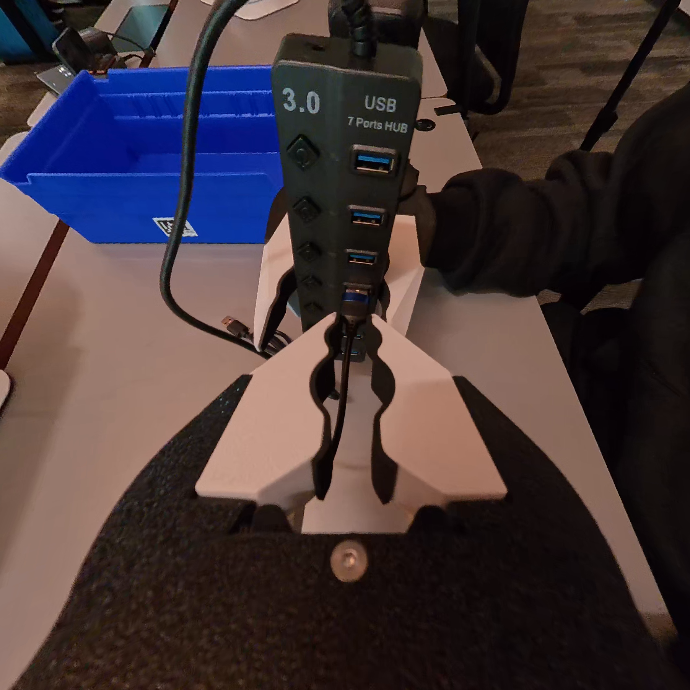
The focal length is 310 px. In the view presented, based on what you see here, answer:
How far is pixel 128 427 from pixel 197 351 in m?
0.095

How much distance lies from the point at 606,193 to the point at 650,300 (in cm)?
11.8

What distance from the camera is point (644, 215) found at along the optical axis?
28.0cm

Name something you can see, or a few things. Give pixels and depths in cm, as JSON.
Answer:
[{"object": "pale grey table", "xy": [103, 379], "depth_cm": 32.4}, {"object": "upright black plastic hub", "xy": [342, 189], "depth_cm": 11.5}]

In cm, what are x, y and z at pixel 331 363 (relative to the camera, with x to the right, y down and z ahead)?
(-0.5, 0.7, 10.7)

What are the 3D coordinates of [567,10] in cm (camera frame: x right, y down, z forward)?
(173.1, -258.5, 238.6)

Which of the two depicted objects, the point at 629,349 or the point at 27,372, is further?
the point at 27,372

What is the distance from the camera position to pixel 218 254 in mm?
396

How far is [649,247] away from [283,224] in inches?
13.49

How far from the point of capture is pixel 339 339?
0.429 feet

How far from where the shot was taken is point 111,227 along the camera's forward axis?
38.4 cm

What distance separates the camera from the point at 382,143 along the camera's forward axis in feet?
0.332

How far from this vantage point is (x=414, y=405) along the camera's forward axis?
0.085 m

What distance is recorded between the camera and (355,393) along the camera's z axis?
30.2 cm

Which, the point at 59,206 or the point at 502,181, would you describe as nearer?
the point at 502,181

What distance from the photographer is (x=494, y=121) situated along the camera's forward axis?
1.750 m

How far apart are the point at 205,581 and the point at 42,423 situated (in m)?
0.378

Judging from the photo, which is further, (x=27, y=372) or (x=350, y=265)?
(x=27, y=372)
